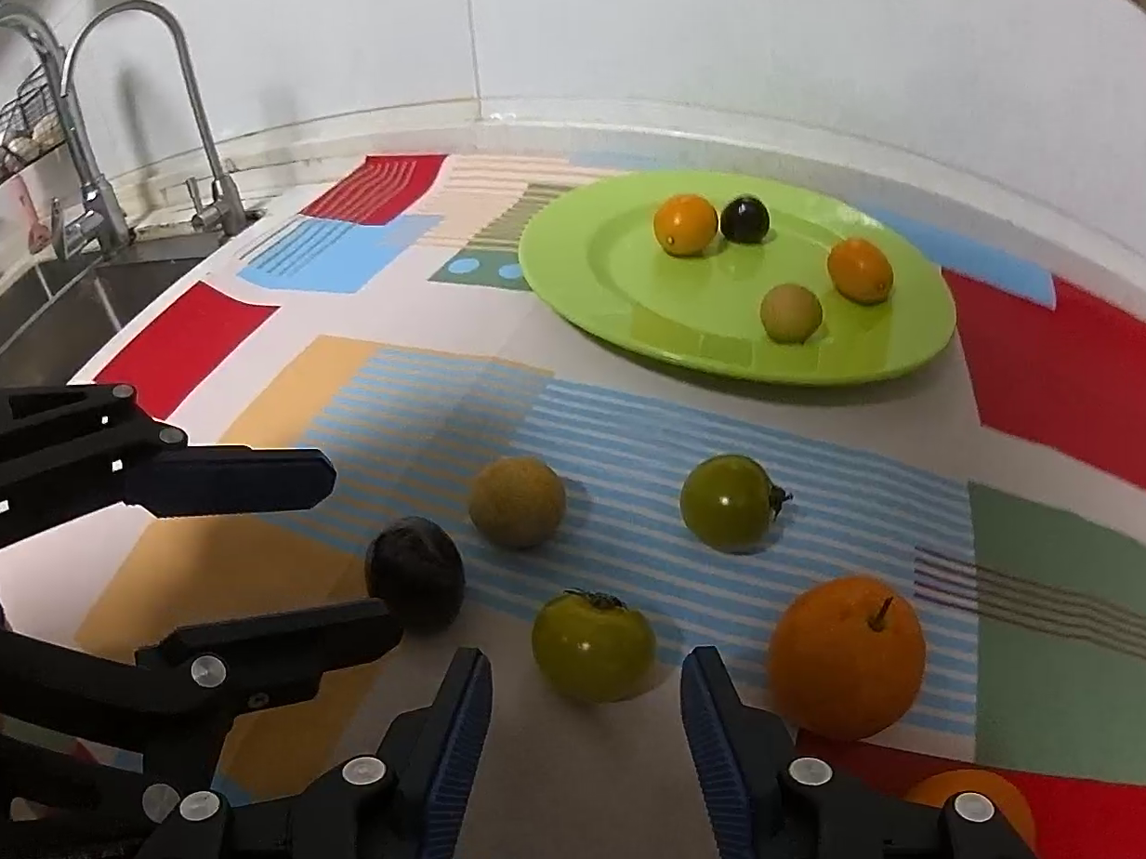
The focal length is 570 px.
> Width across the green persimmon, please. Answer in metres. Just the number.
0.030
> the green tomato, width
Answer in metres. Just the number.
0.028
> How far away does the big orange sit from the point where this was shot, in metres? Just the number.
0.114
